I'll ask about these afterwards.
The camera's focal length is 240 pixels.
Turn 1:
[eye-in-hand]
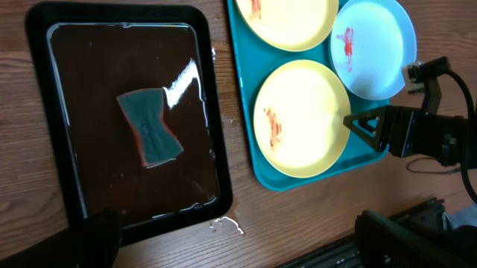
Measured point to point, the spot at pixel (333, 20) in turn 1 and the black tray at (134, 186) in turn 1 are 39.6 cm apart.
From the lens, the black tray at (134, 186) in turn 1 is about 31.2 cm away.
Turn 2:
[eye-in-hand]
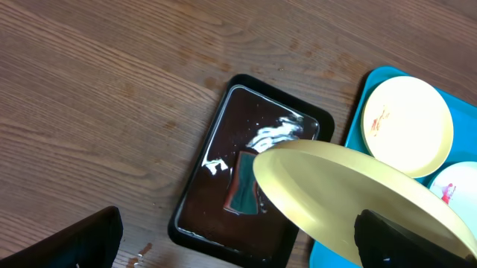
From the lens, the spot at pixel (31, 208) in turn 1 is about 27.4 cm away.
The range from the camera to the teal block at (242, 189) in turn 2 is 39.6 cm.
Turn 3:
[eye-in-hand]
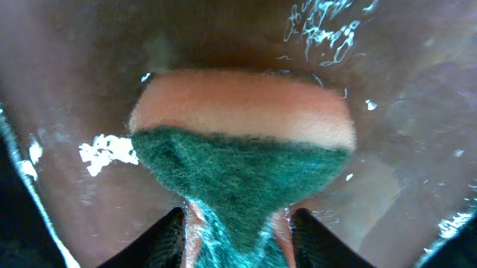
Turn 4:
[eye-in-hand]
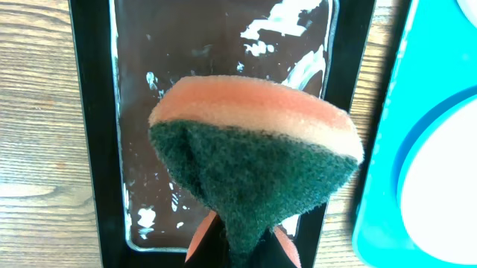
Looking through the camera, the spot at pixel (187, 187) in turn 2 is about 37.8 cm away.
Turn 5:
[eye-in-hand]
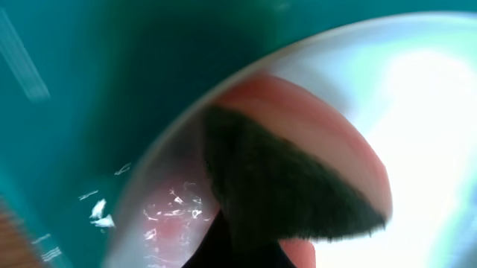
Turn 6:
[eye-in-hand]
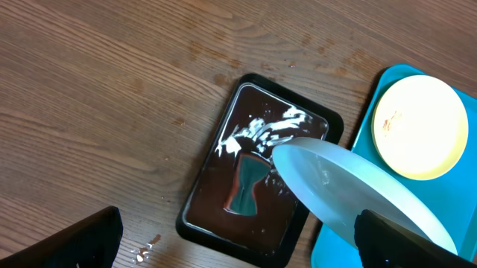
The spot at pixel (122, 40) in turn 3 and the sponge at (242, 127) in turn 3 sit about 4.2 cm from each other.
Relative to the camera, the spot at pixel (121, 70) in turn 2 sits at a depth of 38.3 cm.
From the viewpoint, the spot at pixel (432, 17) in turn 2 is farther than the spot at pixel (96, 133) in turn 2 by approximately 12.8 cm.
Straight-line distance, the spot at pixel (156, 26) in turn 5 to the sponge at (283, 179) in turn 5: 6.1 cm.
